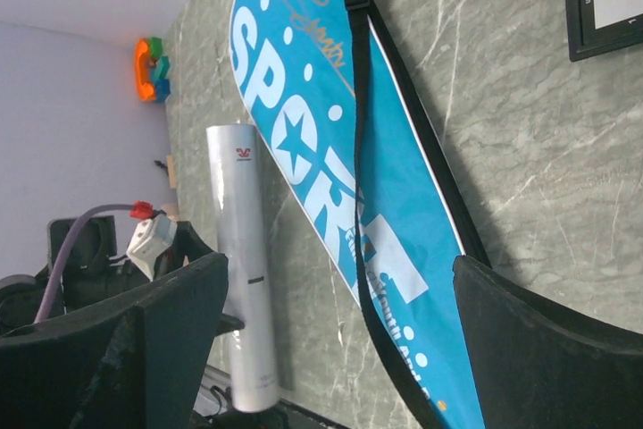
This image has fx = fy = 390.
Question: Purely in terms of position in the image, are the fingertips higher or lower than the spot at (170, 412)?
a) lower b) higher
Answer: b) higher

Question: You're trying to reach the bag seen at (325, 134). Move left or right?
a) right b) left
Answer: b) left

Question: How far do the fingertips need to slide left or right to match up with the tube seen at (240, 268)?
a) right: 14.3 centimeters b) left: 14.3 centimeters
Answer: b) left: 14.3 centimeters

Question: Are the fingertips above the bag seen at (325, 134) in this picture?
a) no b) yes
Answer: a) no

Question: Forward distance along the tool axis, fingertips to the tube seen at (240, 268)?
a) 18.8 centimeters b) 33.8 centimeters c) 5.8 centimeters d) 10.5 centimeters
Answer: a) 18.8 centimeters

